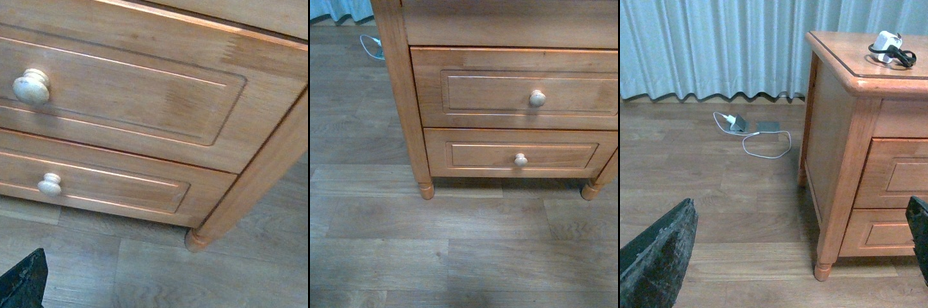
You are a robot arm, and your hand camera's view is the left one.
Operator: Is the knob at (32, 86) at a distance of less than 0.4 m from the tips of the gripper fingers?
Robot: yes
